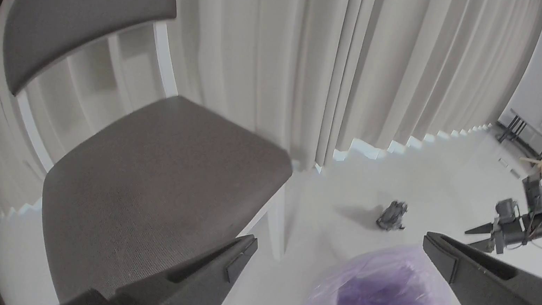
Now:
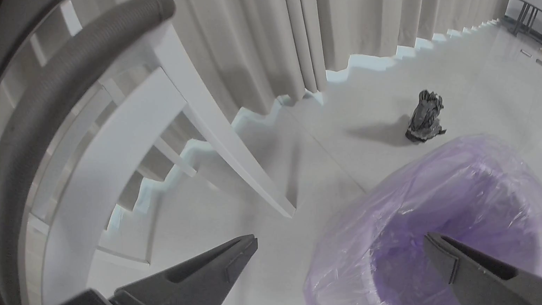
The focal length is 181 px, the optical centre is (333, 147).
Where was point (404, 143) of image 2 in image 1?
[373, 227]
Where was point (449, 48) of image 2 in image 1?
[434, 149]
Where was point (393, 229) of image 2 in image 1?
[351, 284]
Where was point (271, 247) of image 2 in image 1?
[259, 277]
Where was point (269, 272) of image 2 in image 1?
[253, 295]
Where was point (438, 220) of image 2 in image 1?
[377, 286]
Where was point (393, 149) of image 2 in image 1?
[363, 230]
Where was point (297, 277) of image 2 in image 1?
[274, 303]
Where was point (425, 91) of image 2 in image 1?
[395, 201]
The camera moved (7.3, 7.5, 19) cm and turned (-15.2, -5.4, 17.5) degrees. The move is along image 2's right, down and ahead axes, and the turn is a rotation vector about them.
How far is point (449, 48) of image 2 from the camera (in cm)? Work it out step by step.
Match in image 1: (434, 149)
Lens distortion: too large to triangulate
Depth by eye ~ 90.0 cm
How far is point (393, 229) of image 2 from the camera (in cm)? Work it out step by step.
Match in image 1: (351, 284)
Lens distortion: too large to triangulate
Depth by eye ~ 20.1 cm
